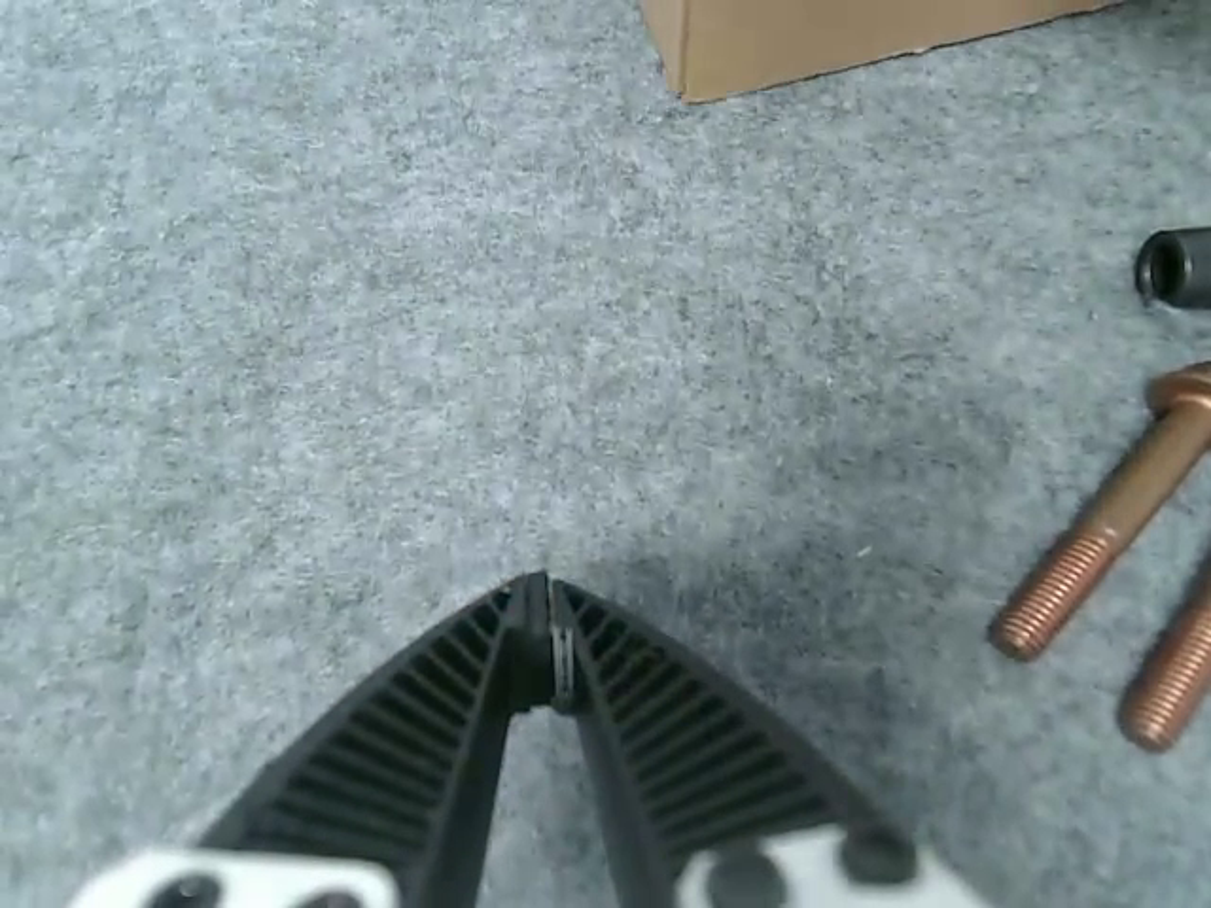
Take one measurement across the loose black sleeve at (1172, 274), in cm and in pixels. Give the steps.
Physical span ≈ 1.7 cm
Edge pixels: (1172, 229), (1172, 307)
Span in pixels = 307 - 229 = 78 px
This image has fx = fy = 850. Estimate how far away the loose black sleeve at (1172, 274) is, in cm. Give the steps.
Depth = focal length * physical span / span in pixels = 850 * 1.7 / 78 = 18.5 cm
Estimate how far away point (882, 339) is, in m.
0.19
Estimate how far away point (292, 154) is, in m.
0.22
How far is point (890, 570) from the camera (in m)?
0.17
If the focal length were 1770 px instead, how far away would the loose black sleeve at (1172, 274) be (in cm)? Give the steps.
Depth = focal length * physical span / span in pixels = 1770 * 1.7 / 78 = 38.6 cm
